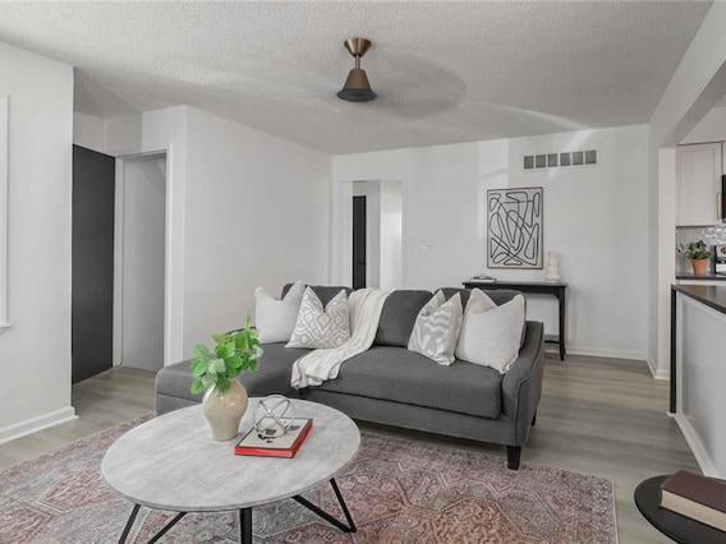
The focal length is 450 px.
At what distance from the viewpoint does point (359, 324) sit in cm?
330

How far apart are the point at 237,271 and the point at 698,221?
486cm

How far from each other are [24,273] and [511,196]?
4.78 m

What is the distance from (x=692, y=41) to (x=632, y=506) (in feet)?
9.17

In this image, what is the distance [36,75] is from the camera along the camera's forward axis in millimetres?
3079

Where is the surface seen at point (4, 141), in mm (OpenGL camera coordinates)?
(-2252, 823, -2872)

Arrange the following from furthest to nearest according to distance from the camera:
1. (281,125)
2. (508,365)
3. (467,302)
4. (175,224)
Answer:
(281,125), (175,224), (467,302), (508,365)

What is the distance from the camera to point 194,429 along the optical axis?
6.01ft

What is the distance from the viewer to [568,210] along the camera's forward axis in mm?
5207

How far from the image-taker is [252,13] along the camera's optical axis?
8.38 ft

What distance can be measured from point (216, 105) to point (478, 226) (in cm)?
328

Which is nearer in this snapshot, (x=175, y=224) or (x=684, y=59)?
(x=684, y=59)

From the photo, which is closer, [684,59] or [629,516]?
[629,516]

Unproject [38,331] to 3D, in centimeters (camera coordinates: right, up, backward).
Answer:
(-221, -41, -312)

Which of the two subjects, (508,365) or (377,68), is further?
(377,68)

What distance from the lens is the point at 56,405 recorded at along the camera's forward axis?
3.21 metres

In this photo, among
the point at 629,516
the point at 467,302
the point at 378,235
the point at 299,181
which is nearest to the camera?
the point at 629,516

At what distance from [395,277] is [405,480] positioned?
5.80 m

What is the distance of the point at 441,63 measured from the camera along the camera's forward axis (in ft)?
10.5

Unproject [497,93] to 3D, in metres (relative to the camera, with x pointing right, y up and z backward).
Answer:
(1.14, 1.51, -3.82)

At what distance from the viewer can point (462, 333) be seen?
2.83m

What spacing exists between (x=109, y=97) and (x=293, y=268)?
264cm

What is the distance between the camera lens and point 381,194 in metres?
7.84
